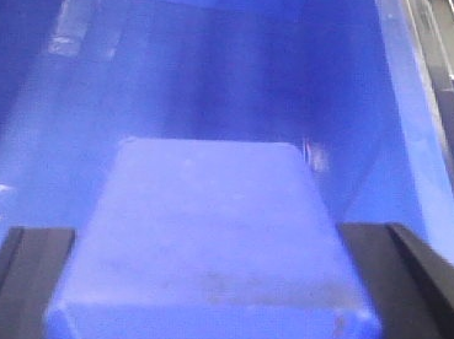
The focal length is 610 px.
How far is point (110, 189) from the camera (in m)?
0.09
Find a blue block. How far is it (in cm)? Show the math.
Location: (209, 299)
Edges: (62, 277), (356, 277)
Size in pixels = 356 - 62 = 294 px
Physical size ≈ 3.6 cm
Depth = focal length * physical size / size in pixels = 610 * 3.6 / 294 = 7.5 cm
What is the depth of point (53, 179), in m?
0.47
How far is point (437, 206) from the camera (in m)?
0.28
